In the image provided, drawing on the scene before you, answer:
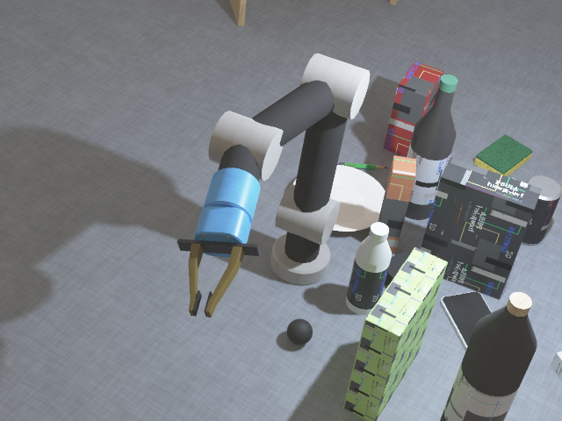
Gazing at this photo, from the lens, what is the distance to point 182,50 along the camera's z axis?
216.9 cm

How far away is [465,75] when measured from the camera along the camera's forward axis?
220.9 cm

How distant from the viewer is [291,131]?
4.683 ft

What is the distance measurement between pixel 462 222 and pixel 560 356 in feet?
0.89

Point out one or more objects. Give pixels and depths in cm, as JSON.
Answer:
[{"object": "bottle", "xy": [432, 149], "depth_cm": 172.6}, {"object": "sponge", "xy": [503, 156], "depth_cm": 197.2}]

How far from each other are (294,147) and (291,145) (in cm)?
1.0

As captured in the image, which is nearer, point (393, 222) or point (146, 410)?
point (146, 410)

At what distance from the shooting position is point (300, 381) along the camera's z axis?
5.069 feet

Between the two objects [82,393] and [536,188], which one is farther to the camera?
[536,188]

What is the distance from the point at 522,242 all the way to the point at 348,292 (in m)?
0.39

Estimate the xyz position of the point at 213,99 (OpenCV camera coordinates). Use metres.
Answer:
(-0.142, -0.235, 2.052)

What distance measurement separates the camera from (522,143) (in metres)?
2.05

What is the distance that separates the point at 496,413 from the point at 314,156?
1.570 feet

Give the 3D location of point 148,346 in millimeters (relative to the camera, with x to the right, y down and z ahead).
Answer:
(-213, 219, 1566)

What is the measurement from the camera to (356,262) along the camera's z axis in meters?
1.60

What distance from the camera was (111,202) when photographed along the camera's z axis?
5.895 ft

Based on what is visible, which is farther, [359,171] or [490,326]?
[359,171]

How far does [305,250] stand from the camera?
166.3 centimetres
